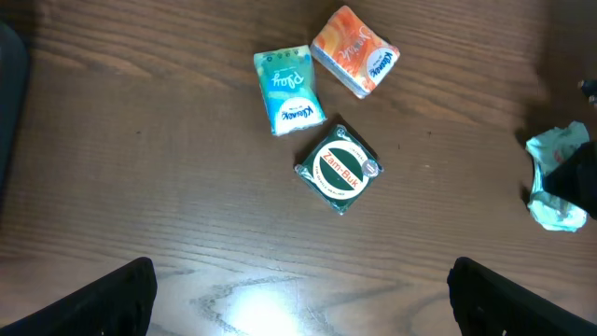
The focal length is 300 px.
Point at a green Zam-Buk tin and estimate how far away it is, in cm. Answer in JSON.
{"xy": [339, 169], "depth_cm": 29.0}
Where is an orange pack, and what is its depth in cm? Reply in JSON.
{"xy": [359, 57], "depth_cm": 28.5}
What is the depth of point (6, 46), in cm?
24.7
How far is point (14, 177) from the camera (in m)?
0.277
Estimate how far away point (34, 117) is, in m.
0.279
